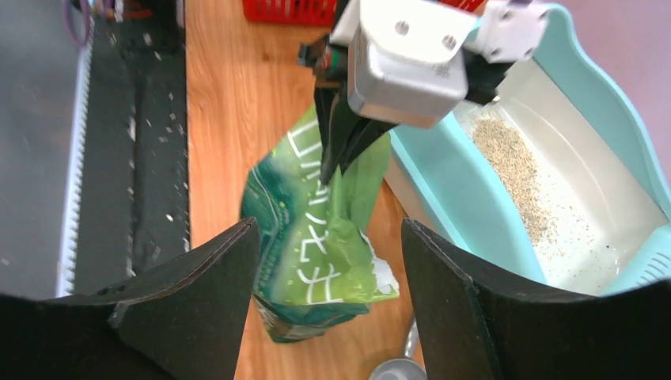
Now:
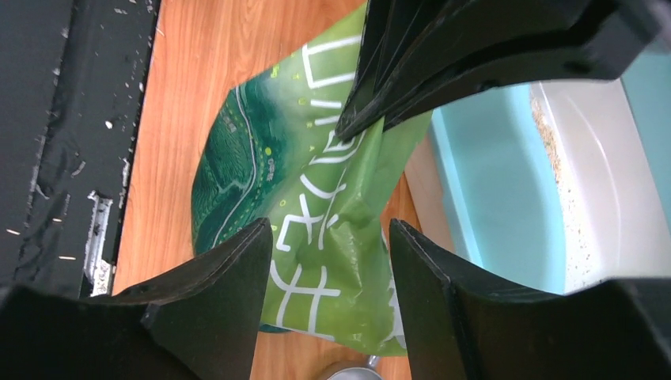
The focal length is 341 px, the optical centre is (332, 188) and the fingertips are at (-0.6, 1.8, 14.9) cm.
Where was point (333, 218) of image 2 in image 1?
[326, 232]
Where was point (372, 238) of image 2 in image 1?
[354, 238]
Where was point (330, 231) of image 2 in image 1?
[326, 241]
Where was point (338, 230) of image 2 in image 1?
[330, 238]
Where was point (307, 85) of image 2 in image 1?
[296, 156]
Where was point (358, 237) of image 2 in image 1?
[343, 239]
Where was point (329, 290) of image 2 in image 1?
[334, 274]
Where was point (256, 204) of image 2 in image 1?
[281, 240]
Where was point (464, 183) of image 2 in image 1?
[436, 193]
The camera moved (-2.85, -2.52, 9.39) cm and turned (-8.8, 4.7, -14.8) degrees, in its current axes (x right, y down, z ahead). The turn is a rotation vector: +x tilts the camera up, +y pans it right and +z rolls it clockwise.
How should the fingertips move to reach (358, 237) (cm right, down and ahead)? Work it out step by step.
Match in image 1: (343, 239)
Lens distortion: small
Corrected for the turn = (343, 239) rotated by (8.8, -4.7, 14.8) degrees = (309, 184)
Disparity in y = 184 - 237 = -53 px
Pixels from centre = 184 - 188 = -4 px
Depth = (focal length * move down - pixels from centre * move ahead) / disparity = (341 * (-2.52) - (-4) * 9.39) / (-53) = (-859.32 - (-37.56)) / (-53) = -821.76 / (-53) = 15.5 cm
Right of the camera = (x - centre x) * depth / focal length = (358 - 332) * 15.5 / 341 = 1.2 cm
Down from the camera = (y - centre y) * depth / focal length = (237 - 188) * 15.5 / 341 = 2.2 cm
From the fingertips = (right, down, depth) - fingertips = (1.2, 2.2, 15.5) - (-0.6, 1.8, 14.9) = (1.8, 0.4, 0.6) cm
Between the fingers? yes
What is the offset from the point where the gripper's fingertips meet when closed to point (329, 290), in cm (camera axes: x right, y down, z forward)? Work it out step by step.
Match in image 1: (334, 274)
Lens distortion: small
Corrected for the turn = (334, 274) rotated by (8.8, -4.7, 14.8) degrees = (292, 215)
Disparity in y = 215 - 290 = -75 px
Pixels from centre = 215 - 188 = 27 px
Depth = (focal length * move down - pixels from centre * move ahead) / disparity = (341 * (-2.52) - 27 * 9.39) / (-75) = (-859.32 - 253.53) / (-75) = -1112.85 / (-75) = 14.8 cm
Right of the camera = (x - centre x) * depth / focal length = (329 - 332) * 14.8 / 341 = -0.1 cm
Down from the camera = (y - centre y) * depth / focal length = (290 - 188) * 14.8 / 341 = 4.4 cm
From the fingertips = (right, down, depth) - fingertips = (-0.1, 4.4, 14.8) - (-0.6, 1.8, 14.9) = (0.5, 2.6, -0.1) cm
Between the fingers? maybe
